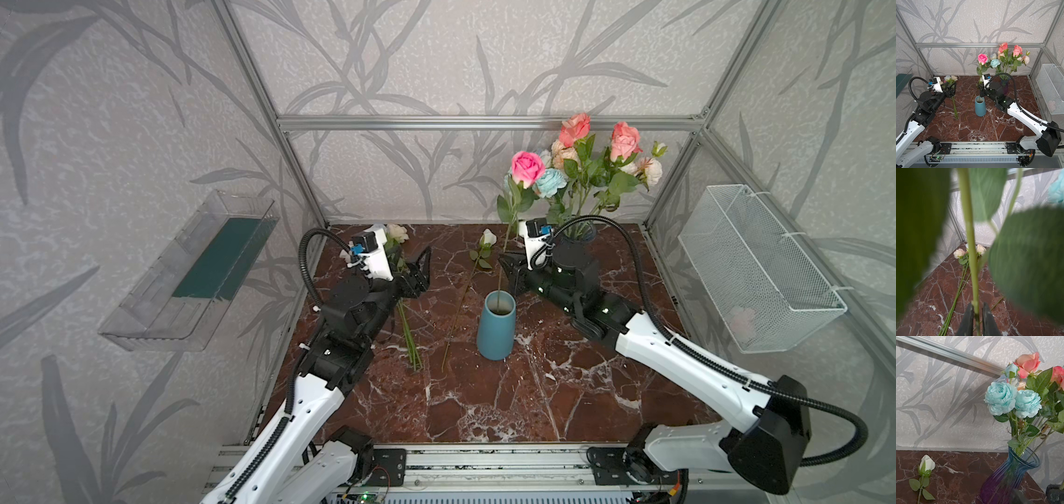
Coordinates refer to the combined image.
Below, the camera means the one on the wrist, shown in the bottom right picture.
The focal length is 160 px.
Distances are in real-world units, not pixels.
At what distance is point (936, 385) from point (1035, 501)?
601 millimetres

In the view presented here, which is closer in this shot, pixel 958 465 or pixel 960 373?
pixel 960 373

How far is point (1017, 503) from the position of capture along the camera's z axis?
91 mm

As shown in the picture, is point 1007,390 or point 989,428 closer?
point 1007,390

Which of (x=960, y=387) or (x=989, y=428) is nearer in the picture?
(x=960, y=387)

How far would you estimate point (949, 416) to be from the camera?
2.213 feet

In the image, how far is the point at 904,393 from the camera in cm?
51.7

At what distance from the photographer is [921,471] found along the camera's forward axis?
0.53 meters

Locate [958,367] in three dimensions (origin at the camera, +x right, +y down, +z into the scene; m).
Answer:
(-0.082, -0.181, 0.574)

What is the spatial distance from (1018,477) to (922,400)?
404mm

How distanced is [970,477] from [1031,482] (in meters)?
0.34

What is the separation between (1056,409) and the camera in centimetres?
52.5

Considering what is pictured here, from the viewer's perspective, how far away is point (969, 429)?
0.78 metres

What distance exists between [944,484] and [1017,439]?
29.9cm

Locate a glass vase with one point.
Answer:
(1010,482)

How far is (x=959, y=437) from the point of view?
0.77 m

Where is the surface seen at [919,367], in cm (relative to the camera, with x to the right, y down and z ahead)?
(-20.2, -16.4, 49.9)

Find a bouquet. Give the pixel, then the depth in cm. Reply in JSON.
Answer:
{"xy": [1014, 399], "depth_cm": 37.0}

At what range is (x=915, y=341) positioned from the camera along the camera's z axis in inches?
16.46
